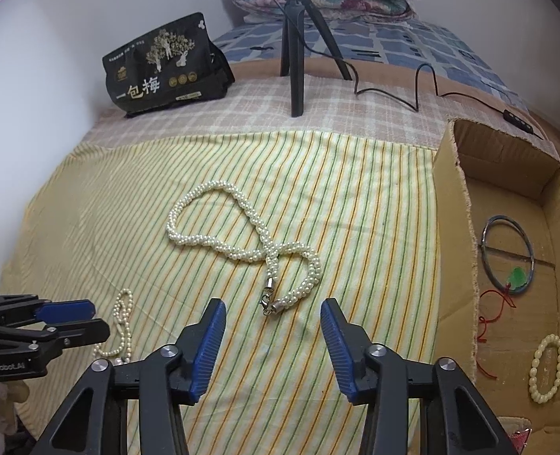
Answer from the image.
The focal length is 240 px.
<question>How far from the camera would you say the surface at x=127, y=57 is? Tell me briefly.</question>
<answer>Estimated at 285 millimeters.</answer>
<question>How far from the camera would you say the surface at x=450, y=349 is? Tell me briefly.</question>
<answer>Estimated at 97 millimeters.</answer>
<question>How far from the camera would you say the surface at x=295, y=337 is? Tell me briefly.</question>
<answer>Estimated at 147 millimeters.</answer>
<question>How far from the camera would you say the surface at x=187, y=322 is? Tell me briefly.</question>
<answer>Estimated at 161 millimeters.</answer>
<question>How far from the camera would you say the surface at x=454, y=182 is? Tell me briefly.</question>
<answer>Estimated at 130 millimeters.</answer>
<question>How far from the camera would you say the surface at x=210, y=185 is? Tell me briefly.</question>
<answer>Estimated at 224 millimeters.</answer>
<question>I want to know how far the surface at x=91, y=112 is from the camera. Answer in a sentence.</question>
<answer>Its depth is about 401 millimeters.</answer>
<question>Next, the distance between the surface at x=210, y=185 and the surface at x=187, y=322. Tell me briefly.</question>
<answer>Roughly 127 millimeters.</answer>
